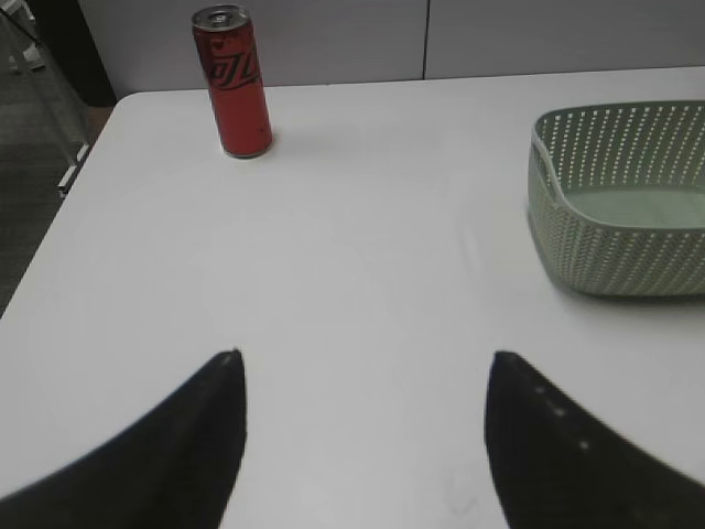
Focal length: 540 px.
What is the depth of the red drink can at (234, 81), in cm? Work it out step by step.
Actual size ≈ 5.2 cm
Opposite edges: (208, 88), (260, 75)
Apparent size = sqrt((260 - 208)^2 + (88 - 75)^2) = 54 px
Depth = focal length * actual size / apparent size = 540 * 5.2 / 54 = 52.0 cm
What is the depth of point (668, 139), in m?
0.490
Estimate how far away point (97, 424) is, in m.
0.368
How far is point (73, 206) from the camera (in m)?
0.523
